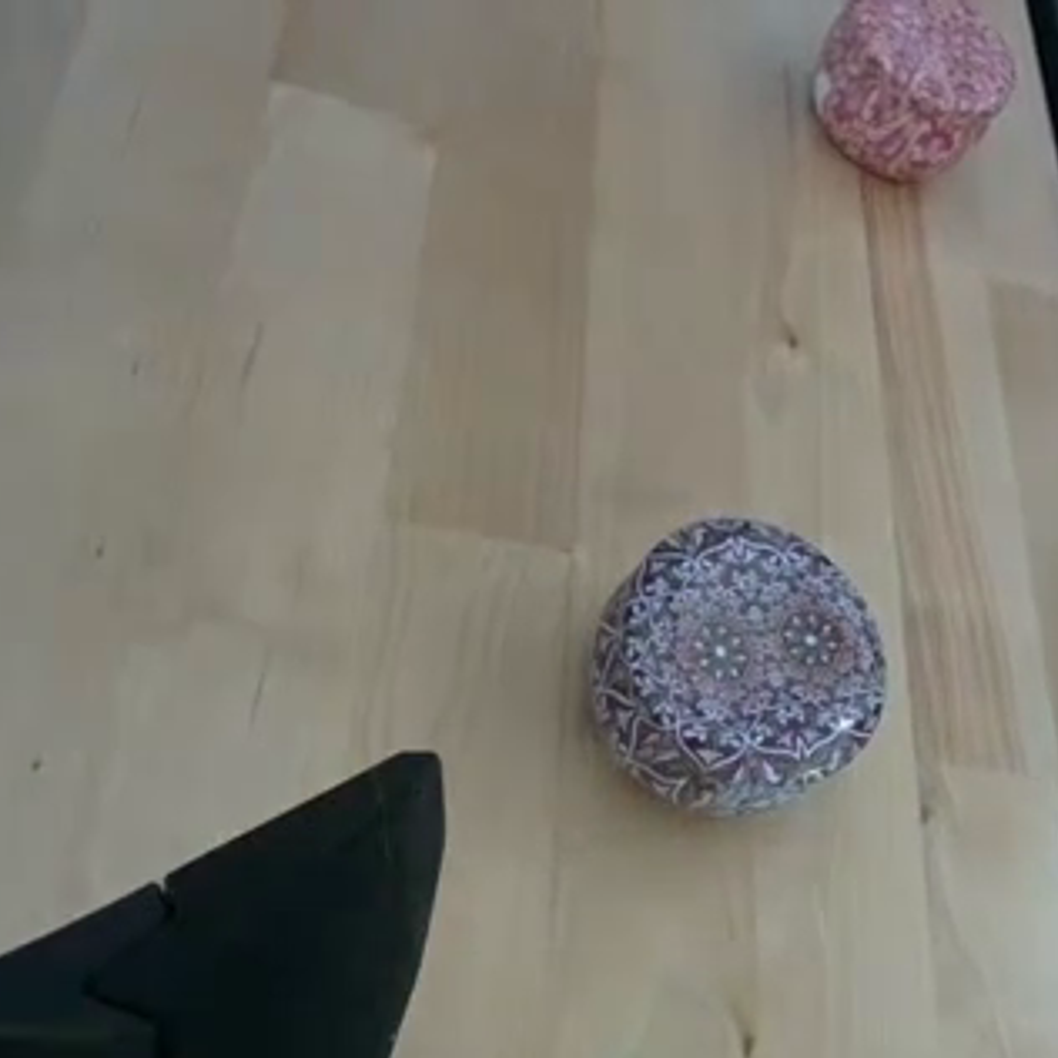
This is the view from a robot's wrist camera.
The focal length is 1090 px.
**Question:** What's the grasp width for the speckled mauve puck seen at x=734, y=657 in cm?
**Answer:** ~6.5 cm.

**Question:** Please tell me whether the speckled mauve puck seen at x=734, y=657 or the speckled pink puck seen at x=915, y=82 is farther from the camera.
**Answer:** The speckled pink puck.

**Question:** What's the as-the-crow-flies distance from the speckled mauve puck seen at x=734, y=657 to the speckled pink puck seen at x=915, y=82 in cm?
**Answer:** ~22.4 cm.

